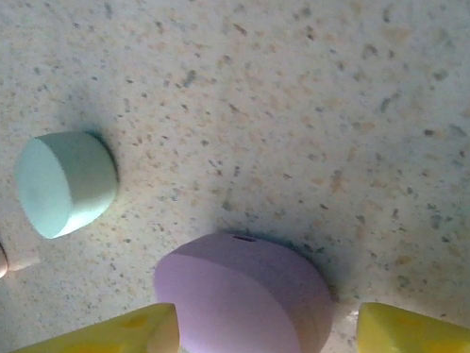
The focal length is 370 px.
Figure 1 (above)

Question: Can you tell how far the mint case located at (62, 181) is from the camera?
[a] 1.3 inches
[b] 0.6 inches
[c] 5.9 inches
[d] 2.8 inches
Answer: c

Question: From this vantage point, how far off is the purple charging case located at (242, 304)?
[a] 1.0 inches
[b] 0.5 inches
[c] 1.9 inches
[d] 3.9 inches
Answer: d

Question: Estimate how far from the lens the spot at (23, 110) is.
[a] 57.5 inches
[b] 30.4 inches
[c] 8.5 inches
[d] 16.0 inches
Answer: c

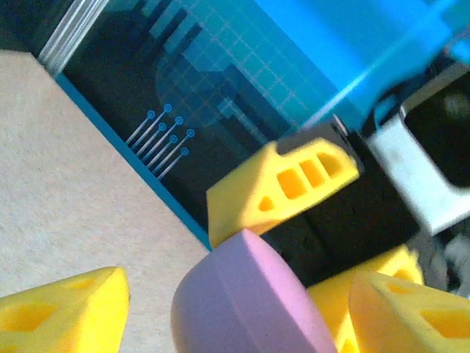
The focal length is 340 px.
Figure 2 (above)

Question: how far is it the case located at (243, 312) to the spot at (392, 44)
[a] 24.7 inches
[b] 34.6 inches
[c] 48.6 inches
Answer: a

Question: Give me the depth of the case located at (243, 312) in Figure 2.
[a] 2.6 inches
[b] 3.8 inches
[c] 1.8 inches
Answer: a

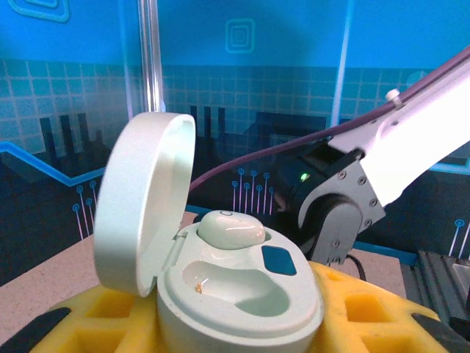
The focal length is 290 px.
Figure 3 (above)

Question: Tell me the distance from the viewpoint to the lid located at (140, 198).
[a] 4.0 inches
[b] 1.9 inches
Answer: b

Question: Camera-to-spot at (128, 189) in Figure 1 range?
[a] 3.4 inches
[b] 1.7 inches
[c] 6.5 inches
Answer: c

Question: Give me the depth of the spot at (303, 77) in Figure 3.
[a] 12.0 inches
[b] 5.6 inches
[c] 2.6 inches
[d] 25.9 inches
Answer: d

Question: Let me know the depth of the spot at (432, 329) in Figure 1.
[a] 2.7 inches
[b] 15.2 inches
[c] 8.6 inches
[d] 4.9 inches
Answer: a

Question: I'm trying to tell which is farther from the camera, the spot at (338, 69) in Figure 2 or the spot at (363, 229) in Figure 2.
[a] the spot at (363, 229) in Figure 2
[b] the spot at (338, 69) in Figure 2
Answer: b

